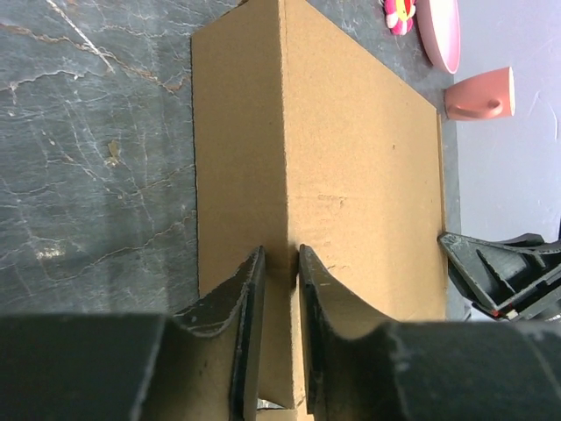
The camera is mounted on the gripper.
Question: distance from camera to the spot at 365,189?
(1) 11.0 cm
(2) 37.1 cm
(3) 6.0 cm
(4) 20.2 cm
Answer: 4

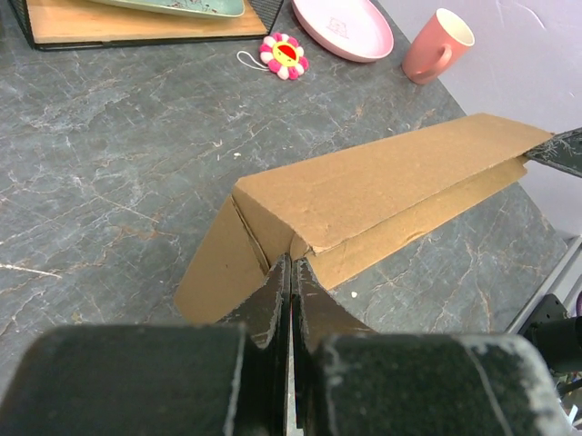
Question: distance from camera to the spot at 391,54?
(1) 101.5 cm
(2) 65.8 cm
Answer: 2

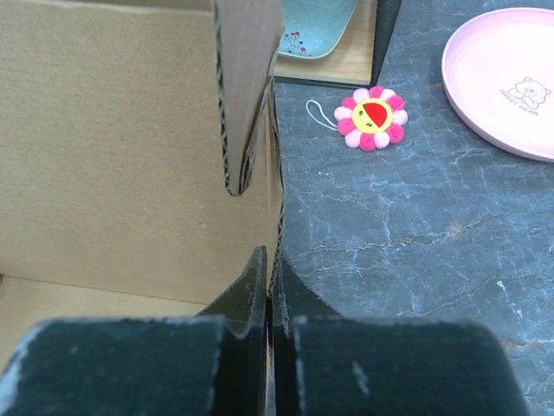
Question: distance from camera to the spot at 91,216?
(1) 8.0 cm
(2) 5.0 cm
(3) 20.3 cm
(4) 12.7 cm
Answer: 3

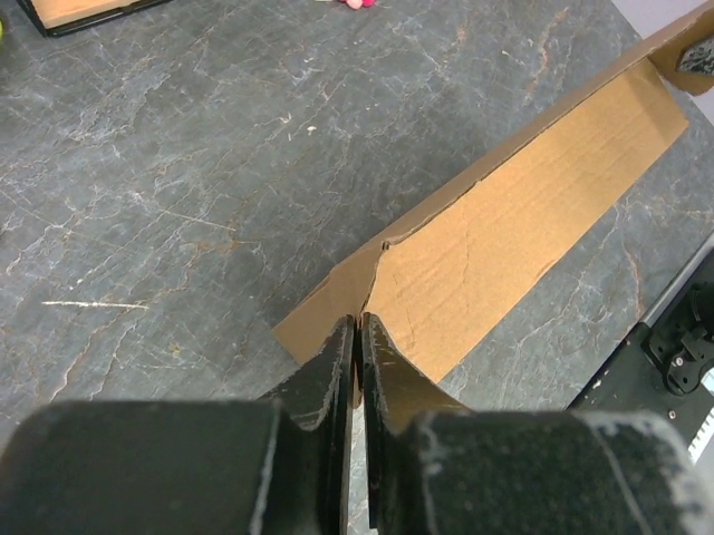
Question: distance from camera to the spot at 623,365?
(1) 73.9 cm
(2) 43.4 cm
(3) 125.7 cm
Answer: 2

